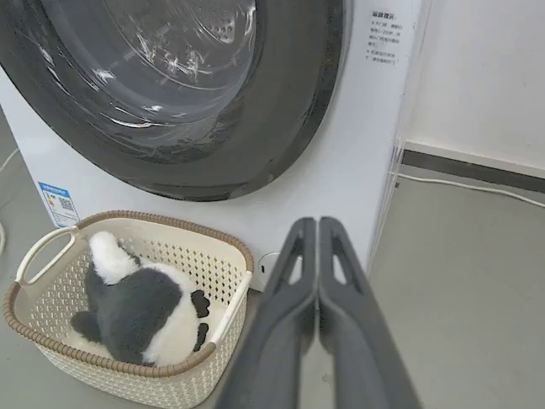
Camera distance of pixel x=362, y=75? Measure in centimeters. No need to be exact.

41 cm.

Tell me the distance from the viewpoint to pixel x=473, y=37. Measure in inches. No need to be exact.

32 in.

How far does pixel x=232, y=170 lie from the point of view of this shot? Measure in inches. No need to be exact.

20 in.

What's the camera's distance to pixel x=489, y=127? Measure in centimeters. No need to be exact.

90 cm.

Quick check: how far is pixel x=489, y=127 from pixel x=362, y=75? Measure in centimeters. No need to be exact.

64 cm.

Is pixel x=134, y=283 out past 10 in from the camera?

Yes.

